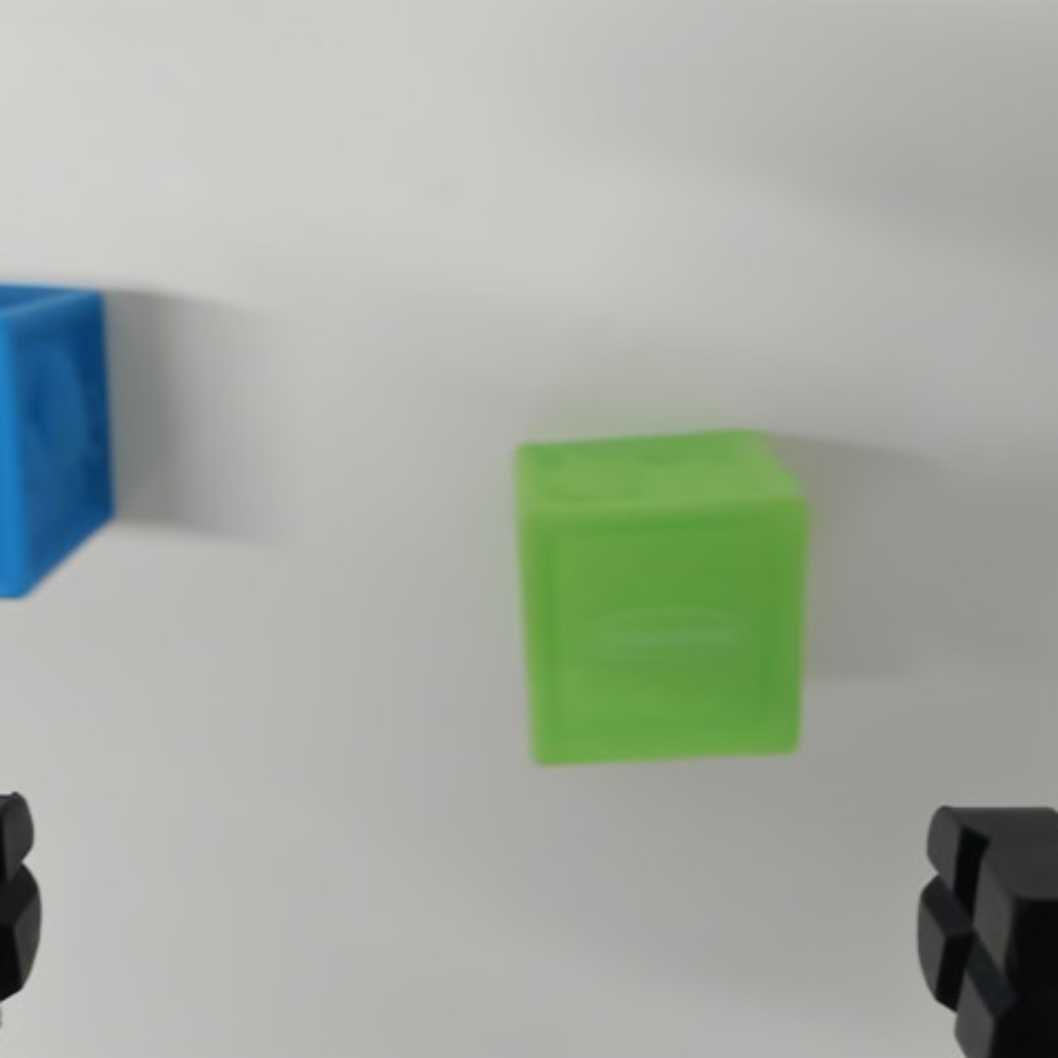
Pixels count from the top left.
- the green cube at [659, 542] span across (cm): 5.2
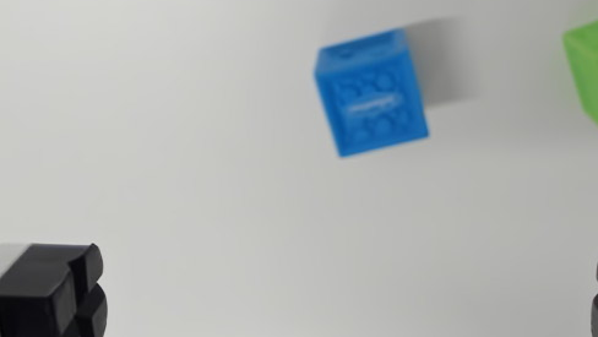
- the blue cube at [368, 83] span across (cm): 5.3
